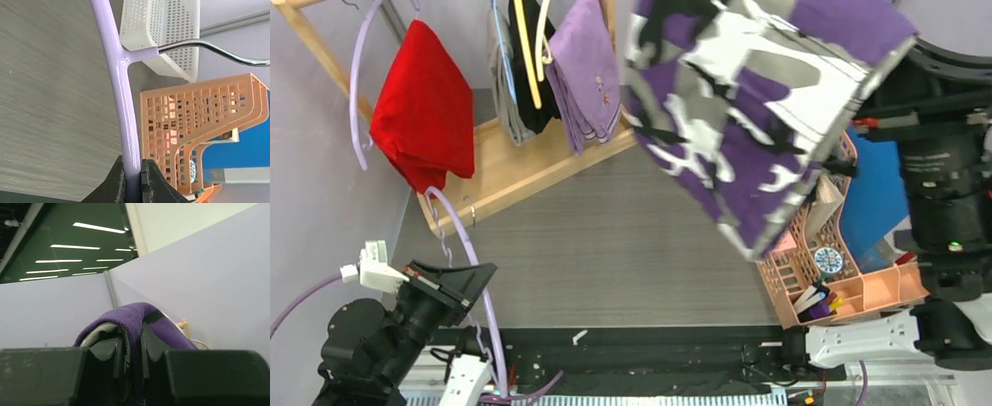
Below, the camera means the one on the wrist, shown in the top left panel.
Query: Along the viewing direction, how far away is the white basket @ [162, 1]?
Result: Close to 0.936 meters.
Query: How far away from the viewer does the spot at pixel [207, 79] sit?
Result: Approximately 1.131 meters.
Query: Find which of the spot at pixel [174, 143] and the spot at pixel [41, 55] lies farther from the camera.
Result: The spot at pixel [174, 143] is deeper.
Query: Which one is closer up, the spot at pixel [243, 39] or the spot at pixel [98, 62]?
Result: Closer: the spot at pixel [98, 62]
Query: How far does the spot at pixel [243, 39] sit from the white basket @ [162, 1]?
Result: Around 0.358 meters, point to point.
